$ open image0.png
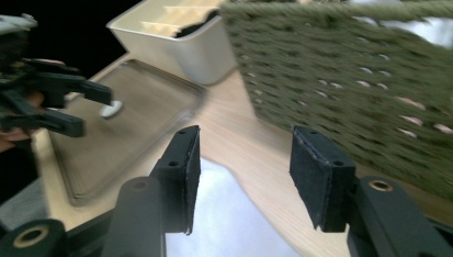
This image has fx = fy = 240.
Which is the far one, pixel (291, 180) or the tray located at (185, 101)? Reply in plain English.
I'd go with the tray located at (185, 101).
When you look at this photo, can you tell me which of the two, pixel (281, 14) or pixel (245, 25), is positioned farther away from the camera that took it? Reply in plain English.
Probably pixel (245, 25).
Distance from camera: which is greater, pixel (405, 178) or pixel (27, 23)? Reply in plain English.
Farther: pixel (27, 23)
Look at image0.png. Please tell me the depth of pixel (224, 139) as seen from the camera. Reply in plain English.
Maybe 25.1 centimeters.
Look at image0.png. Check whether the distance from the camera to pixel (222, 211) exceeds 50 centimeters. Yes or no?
No.
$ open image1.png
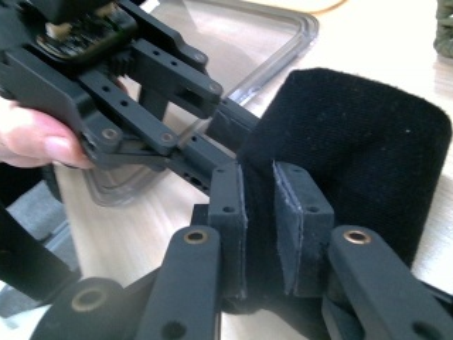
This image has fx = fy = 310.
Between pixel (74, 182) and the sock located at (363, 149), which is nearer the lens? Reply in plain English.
The nearer one is the sock located at (363, 149).
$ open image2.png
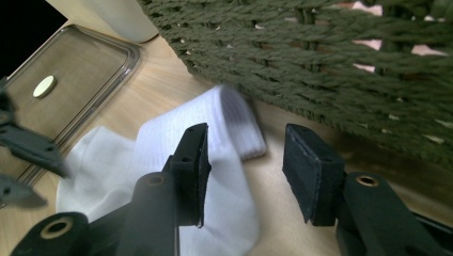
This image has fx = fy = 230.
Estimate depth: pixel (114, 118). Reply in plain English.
It's roughly 21.1 centimeters from the lens.
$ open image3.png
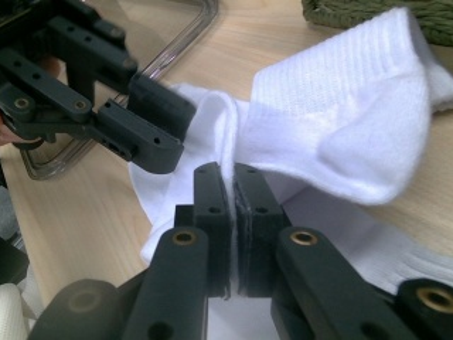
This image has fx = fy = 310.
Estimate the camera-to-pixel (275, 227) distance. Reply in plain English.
The camera is 7.8 centimeters from pixel (275, 227).
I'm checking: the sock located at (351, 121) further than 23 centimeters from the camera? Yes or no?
No.
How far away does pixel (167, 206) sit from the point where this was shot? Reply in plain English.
Looks like 15.4 centimeters.
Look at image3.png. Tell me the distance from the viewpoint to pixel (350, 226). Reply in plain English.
I'd estimate 11.9 centimeters.
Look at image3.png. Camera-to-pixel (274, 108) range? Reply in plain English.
Estimated at 13.2 centimeters.
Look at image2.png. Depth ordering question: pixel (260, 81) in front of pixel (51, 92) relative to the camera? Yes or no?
Yes.
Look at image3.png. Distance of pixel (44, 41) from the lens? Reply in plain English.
Depth: 15.1 centimeters.
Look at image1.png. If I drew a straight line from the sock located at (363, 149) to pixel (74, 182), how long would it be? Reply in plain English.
It comes to 22.6 centimeters.
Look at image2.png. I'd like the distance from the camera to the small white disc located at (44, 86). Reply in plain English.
The small white disc located at (44, 86) sits about 30.9 centimeters away.
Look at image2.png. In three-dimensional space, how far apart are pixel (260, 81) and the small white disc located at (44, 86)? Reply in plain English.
About 31.9 centimeters.
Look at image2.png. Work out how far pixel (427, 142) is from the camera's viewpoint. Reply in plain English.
Pixel (427, 142) sits about 8.7 centimeters away.
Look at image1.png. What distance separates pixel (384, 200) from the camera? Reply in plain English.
It's about 8.2 centimeters away.
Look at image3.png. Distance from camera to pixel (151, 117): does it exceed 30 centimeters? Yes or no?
No.
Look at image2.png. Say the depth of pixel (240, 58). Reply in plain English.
Close to 12.3 centimeters.
